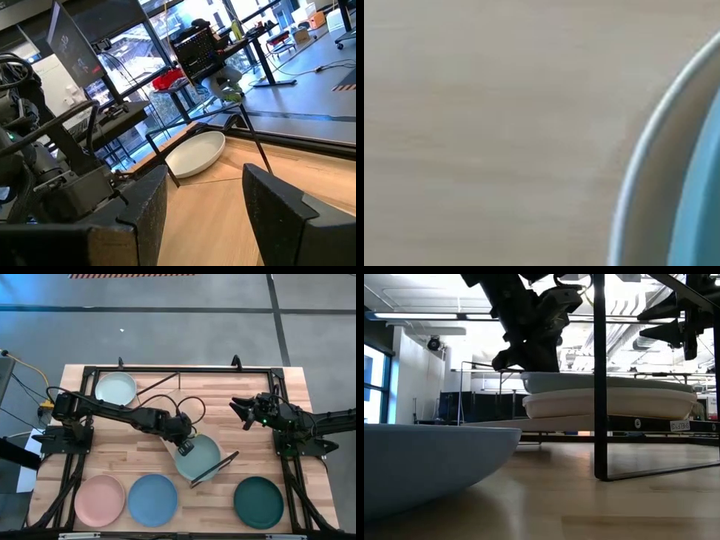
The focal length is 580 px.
Which one is closer up, the spot at (x=697, y=236) or the white plate at (x=638, y=222)? Answer: Of the two, the spot at (x=697, y=236) and the white plate at (x=638, y=222), the one nearest the camera is the spot at (x=697, y=236).
What is the distance between the camera and the spot at (x=368, y=193)? Use centimetres. Answer: In this image, the depth of the spot at (x=368, y=193) is roughly 15.3 centimeters.
How far off is the spot at (x=382, y=118) from the white plate at (x=638, y=222)? Use centimetres. Answer: The actual distance between the white plate at (x=638, y=222) and the spot at (x=382, y=118) is close to 7.2 centimeters.
Give me the range from the camera to the spot at (x=556, y=131). Use centimetres. Answer: From where the picture was taken, the spot at (x=556, y=131) is about 15.9 centimeters away.
How far is the spot at (x=606, y=150) from where the picture was taken? Use centimetres. Answer: The spot at (x=606, y=150) has a depth from the camera of 15.8 centimeters.
the depth at the spot at (x=656, y=209)? Use centimetres. Answer: In camera coordinates, the spot at (x=656, y=209) has a depth of 15.7 centimeters.
What depth would a depth sensor at the camera report for the spot at (x=497, y=113)? Use centimetres. Answer: The spot at (x=497, y=113) appears at a camera distance of 15.9 centimeters.
